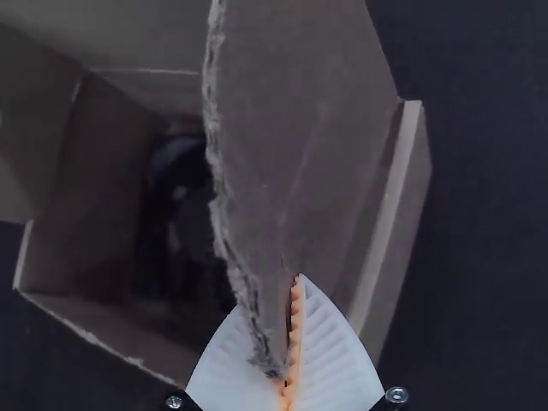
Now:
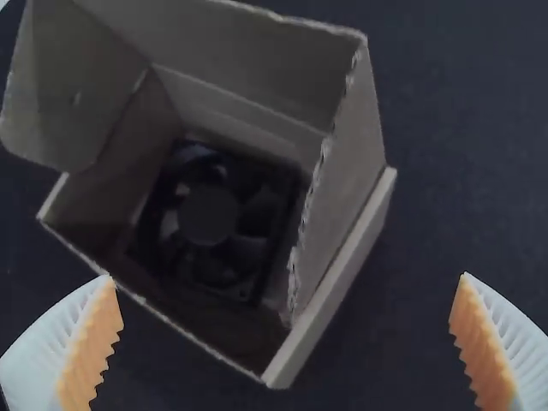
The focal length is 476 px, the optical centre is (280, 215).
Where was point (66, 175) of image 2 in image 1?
[30, 223]
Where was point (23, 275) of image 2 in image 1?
[45, 331]
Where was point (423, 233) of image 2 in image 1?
[485, 171]
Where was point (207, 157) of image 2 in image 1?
[194, 146]
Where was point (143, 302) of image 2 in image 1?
[142, 364]
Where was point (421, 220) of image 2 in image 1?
[479, 155]
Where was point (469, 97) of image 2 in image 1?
out of view
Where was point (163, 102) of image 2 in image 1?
[123, 99]
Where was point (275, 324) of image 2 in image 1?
hidden
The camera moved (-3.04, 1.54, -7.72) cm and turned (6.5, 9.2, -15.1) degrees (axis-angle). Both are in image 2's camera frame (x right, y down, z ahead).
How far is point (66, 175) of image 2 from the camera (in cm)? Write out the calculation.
Match in image 1: (30, 223)
Lens distortion: too large to triangulate
Depth by eye ≈ 27.1 cm
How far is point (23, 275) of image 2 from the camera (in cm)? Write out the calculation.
Match in image 1: (45, 331)
Lens distortion: too large to triangulate
Depth by eye ≈ 35.1 cm
